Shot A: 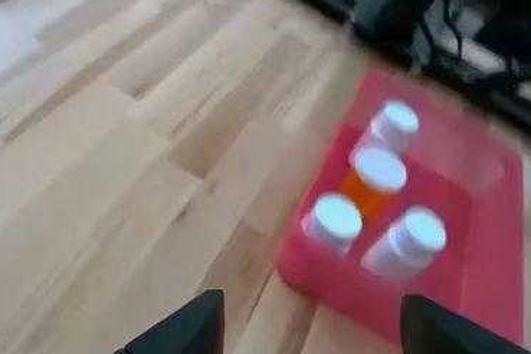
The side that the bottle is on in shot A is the right.
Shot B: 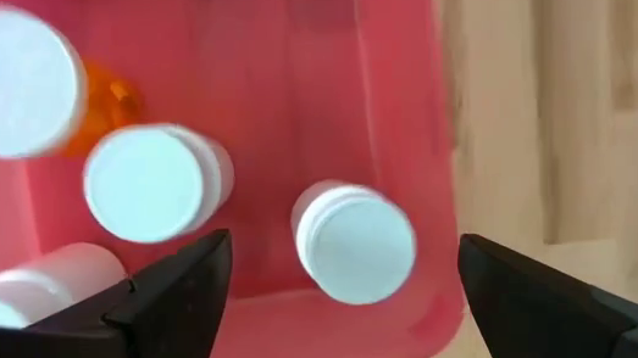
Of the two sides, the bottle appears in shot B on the left.
